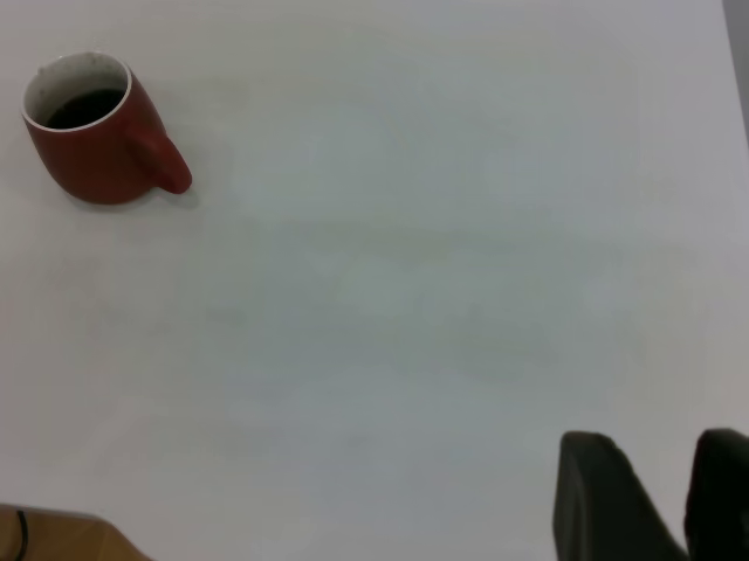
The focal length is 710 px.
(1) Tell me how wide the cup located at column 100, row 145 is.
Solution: Roughly 9.4 centimeters.
